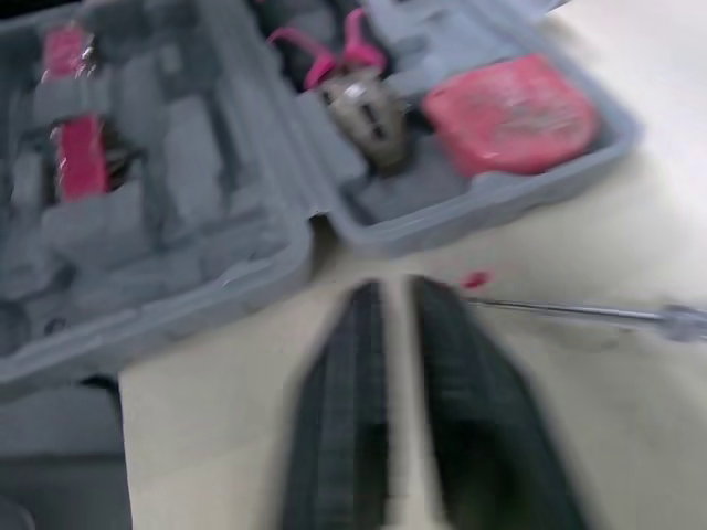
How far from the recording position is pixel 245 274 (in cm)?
14.1

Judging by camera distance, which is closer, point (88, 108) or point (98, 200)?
point (98, 200)

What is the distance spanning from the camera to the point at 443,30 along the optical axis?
220 millimetres

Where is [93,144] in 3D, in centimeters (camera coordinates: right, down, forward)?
(-10.8, -4.9, 17.7)

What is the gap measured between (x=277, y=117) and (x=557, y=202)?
11.8cm

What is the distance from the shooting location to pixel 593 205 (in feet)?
0.55

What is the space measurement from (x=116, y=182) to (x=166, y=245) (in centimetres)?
3.5

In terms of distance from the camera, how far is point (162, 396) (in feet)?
0.45

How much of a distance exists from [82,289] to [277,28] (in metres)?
0.16

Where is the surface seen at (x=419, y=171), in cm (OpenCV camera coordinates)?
(2.6, -3.8, 17.8)

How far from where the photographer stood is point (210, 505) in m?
0.12

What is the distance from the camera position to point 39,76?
0.22 m

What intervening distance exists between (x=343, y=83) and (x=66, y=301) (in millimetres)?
140

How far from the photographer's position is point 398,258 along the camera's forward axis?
15.9 cm

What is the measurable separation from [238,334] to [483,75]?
5.72 inches

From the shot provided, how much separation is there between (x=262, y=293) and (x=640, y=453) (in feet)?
0.41

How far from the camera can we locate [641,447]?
0.13 m

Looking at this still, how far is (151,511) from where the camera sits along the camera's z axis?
0.12 m

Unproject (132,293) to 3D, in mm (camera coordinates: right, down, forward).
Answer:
(-81, 11, 157)

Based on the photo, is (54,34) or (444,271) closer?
(444,271)

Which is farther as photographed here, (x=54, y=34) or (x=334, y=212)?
(x=54, y=34)
